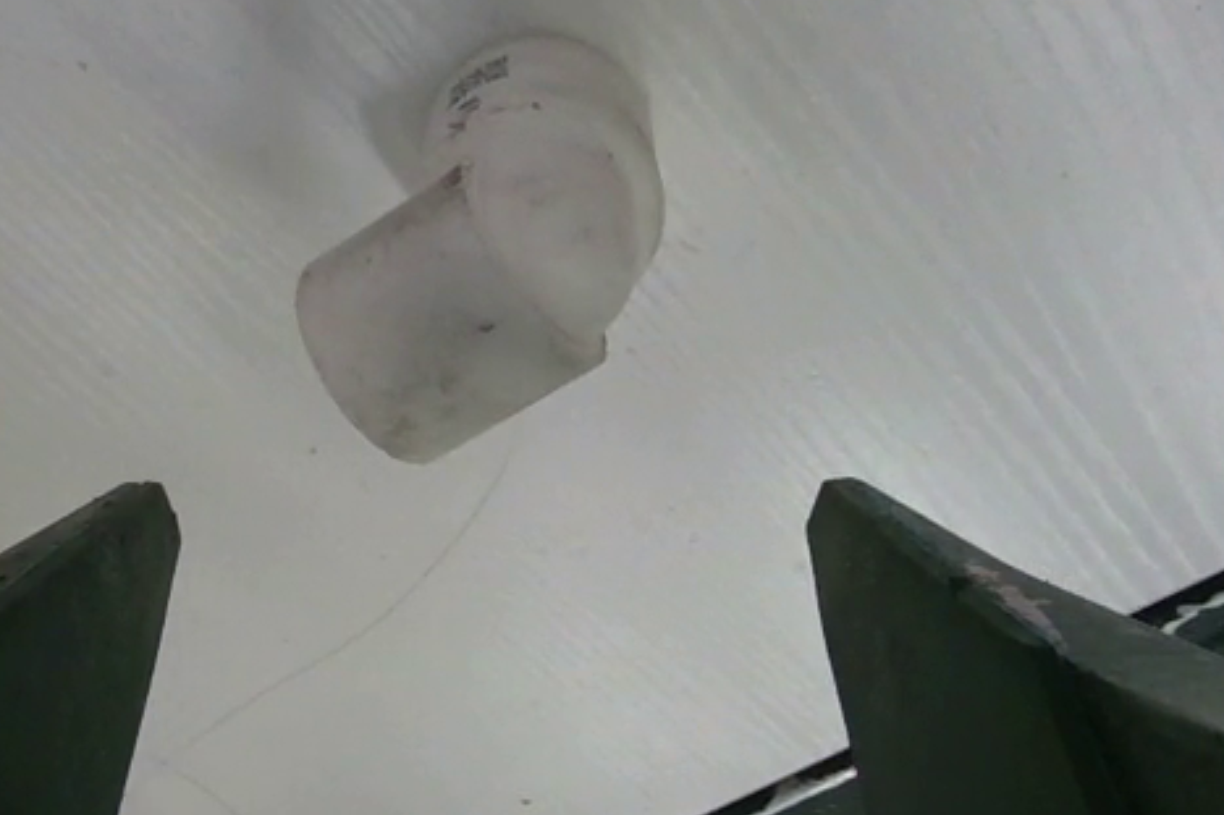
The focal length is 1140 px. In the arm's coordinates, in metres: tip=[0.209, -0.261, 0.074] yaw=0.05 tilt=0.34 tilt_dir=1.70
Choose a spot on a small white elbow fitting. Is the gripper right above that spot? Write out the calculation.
Small white elbow fitting: at (459, 305)
Spot straight below the gripper: (502, 280)
Gap right in the image ≈ -0.004 m
Gap up in the image ≈ 0.025 m, after correcting for the viewing angle (in raw pixels, the point is below the landing spot)
Image right, in the arm's axes = (cos(yaw), sin(yaw)) = (cos(0.05), sin(0.05)) = (0.999, 0.050)
Image up, in the arm's axes = (-sin(yaw), cos(yaw)) = (-0.050, 0.999)
Move = gap right × image right + gap up × image up = -0.004 × (0.999, 0.050) + 0.025 × (-0.050, 0.999) = (-0.005, 0.025) m
Goal = tip + move = (0.209, -0.261) + (-0.005, 0.025) = (0.204, -0.236) m
Length of the move = √((-0.005)² + 0.025²) = 0.025 m
Lined up (within 0.02 m)? 0.025 ≥ 0.02, so no
